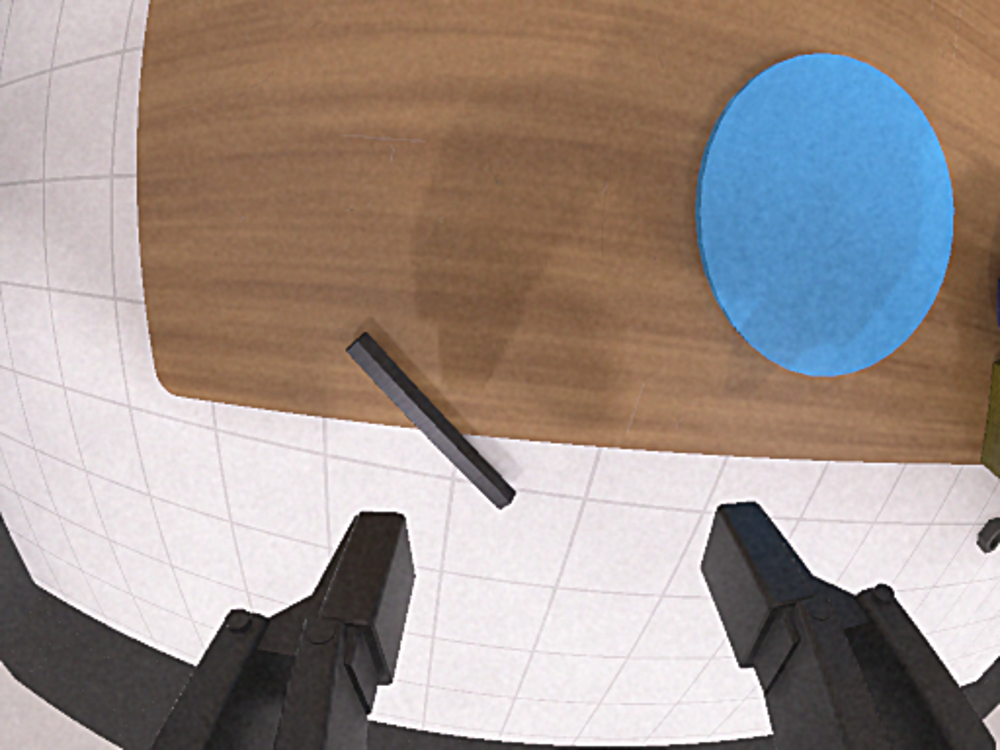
- how much sideways and how much vertical for the gripper to target the nut
Give it in m.
- 0.227 m right / 0.058 m down
- How far back from the lens is the driver bit? Give it in m.
- 0.130 m
- What is the remaining forward travel for the fingers to reach the spot at pixel column 405, row 131? Give it in m.
- 0.044 m
- If I wanted my jaws lined up with the driver bit, how far would I slide sideways? Give it in m.
- 0.033 m left
- Give the two-axis move, ignoring depth, that centers the gripper on the spot at pixel column 405, row 131. Give it in m.
- 0.037 m left / 0.085 m up
- what correction lines the end effector up with the coaster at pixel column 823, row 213? horizontal and vertical
Give it in m.
- 0.070 m right / 0.070 m up
- my fingertips and the spot at pixel column 624, row 293: how far apart? Give it in m.
- 0.064 m
